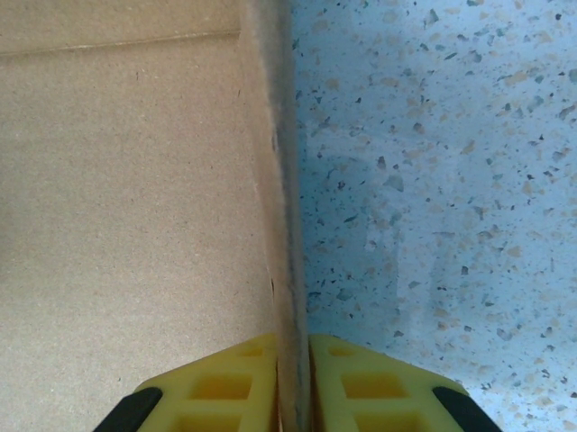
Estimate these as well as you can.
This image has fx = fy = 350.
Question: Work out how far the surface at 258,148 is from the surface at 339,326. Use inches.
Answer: Close to 2.2 inches.

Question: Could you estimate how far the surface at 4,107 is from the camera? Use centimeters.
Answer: Looks like 10.2 centimeters.

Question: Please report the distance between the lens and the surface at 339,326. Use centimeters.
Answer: It's roughly 10.4 centimeters from the lens.

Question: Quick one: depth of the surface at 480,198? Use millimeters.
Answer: Its depth is about 98 millimeters.

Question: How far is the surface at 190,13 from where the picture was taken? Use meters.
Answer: Roughly 0.096 meters.

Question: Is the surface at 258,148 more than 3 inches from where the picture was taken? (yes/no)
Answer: Yes.

